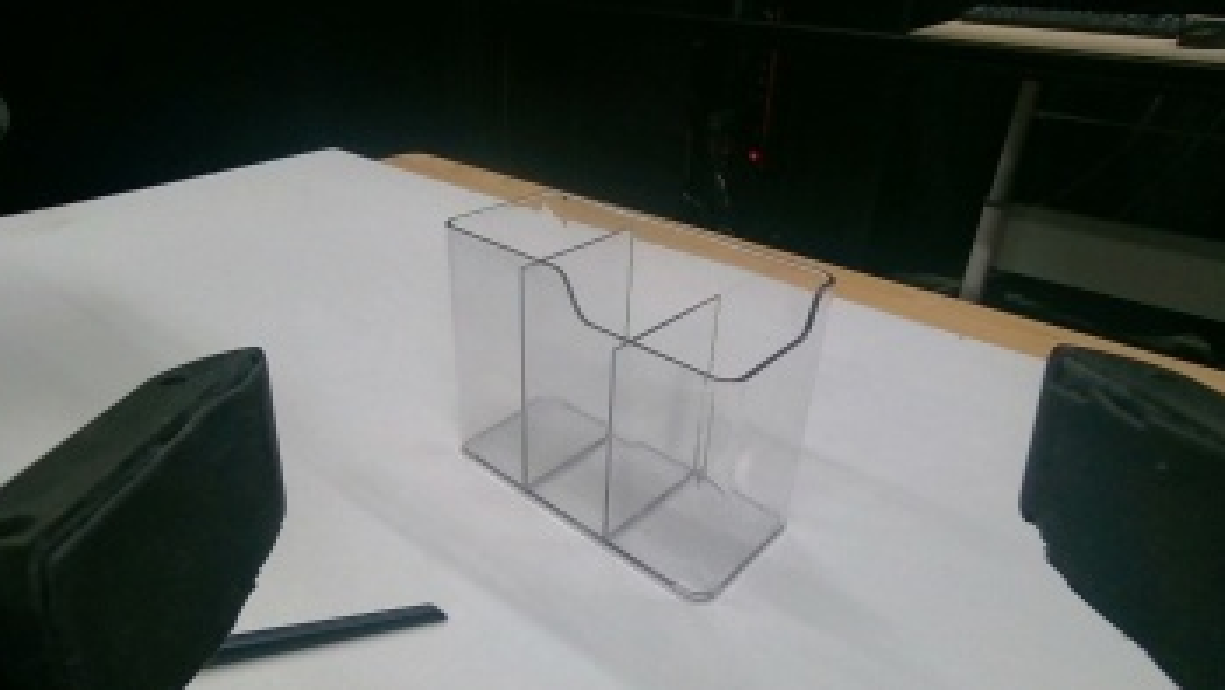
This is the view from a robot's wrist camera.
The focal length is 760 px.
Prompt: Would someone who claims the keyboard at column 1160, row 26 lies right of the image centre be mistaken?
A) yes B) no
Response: B)

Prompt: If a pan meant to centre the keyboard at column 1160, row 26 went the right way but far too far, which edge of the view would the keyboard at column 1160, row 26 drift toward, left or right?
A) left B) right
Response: A)

